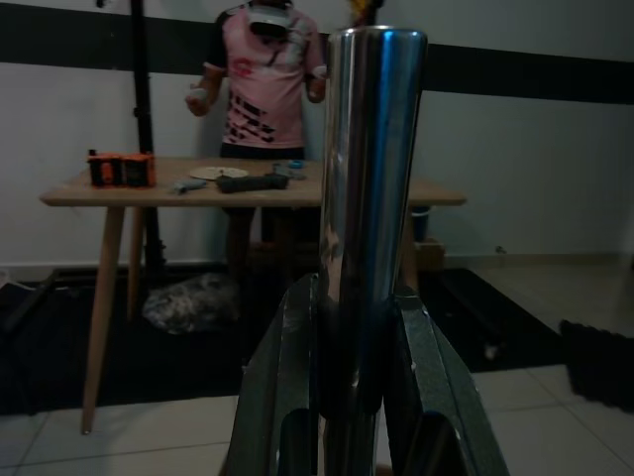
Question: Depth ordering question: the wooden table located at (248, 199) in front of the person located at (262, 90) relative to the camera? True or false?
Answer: true

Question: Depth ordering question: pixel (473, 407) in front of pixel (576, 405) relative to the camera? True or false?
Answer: true

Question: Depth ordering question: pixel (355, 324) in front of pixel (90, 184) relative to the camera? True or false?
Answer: true

